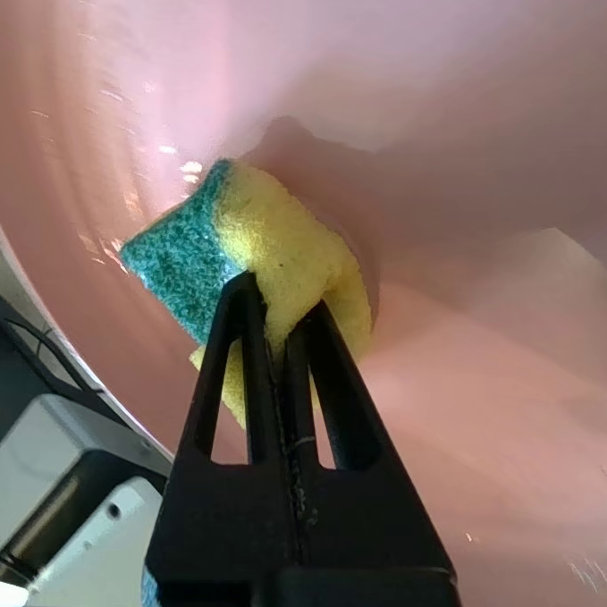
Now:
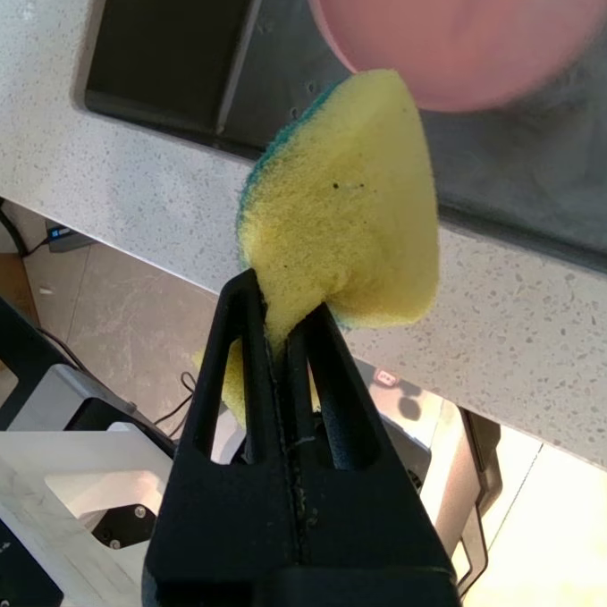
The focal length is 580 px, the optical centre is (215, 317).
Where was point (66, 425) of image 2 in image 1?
[60, 478]
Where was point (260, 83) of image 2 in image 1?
out of view
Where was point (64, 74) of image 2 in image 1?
out of view
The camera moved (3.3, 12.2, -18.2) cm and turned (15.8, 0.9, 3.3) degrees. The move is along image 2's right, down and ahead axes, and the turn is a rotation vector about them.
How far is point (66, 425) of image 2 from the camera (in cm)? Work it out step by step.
In image 1: (60, 478)
Lens distortion: small
Without the rotation = (60, 478) rotated by (-15.8, -0.9, -3.3) degrees = (45, 682)
Disparity in y = 682 - 425 = 257 px
Pixels from centre = 682 - 317 = 365 px
Depth = (focal length * move down - pixels from centre * move ahead) / disparity = (580 * 12.2 - 365 * (-18.2)) / 257 = (7076 - (-6643)) / 257 = 13719 / 257 = 53.4 cm
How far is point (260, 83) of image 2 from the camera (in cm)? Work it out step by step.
In image 1: out of view, so can't triangulate
Estimated depth ~ 63.9 cm
